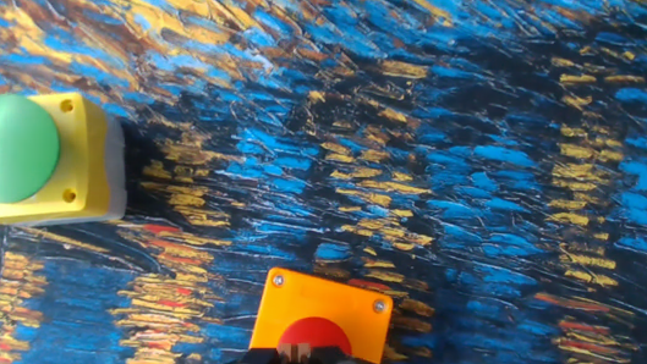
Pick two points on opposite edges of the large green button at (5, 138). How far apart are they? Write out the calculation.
Physical size ≈ 5.9 cm
Endpoints: (5, 94), (5, 202)
Apparent size = 202 − 94 = 108 px
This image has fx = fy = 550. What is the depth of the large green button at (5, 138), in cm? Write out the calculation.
Depth = focal length × physical size ÷ apparent size = 550 × 5.9 ÷ 108 = 30.0 cm
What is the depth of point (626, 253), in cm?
36.6
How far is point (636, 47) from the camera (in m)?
0.383
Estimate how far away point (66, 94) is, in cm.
32.3
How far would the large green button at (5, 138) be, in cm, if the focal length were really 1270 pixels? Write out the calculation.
Depth = focal length × physical size ÷ apparent size = 1270 × 5.9 ÷ 108 = 69.4 cm
